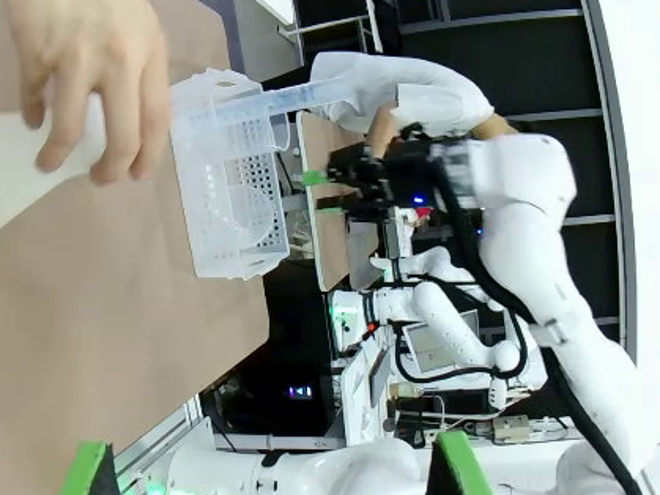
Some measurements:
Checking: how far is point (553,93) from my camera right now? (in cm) It's 440.5 centimeters away.
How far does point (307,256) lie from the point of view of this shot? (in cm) 202.9 centimeters or so.
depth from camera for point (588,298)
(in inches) Its depth is about 177.5 inches.
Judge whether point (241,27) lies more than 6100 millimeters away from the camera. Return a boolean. false
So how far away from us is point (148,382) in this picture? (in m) Roughly 0.616 meters.
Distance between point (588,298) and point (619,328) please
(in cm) They're about 39.1 centimeters apart.
